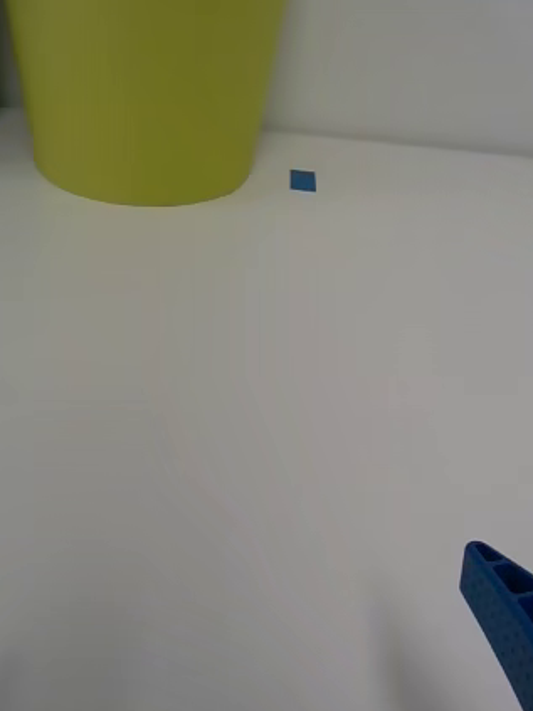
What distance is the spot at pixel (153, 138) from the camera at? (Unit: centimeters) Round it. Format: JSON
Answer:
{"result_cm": 40}
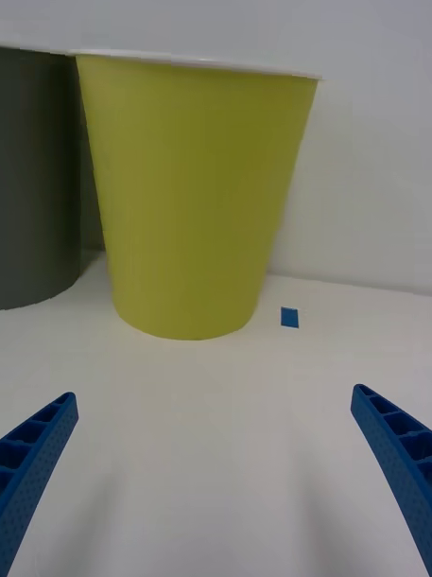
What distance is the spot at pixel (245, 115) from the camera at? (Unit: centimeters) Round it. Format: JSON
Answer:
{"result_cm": 25}
